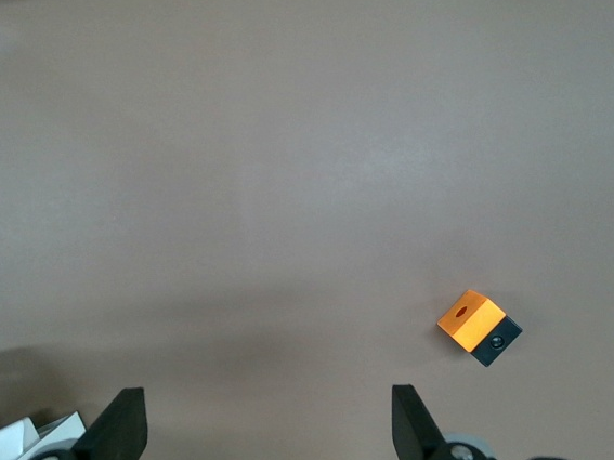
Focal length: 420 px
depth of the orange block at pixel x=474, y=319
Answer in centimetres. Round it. 56 centimetres
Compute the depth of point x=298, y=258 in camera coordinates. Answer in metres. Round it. 0.64 metres
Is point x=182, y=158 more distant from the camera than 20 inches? yes
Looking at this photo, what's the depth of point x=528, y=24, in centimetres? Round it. 61 centimetres
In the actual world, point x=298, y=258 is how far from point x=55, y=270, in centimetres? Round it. 38 centimetres
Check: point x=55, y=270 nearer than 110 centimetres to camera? yes
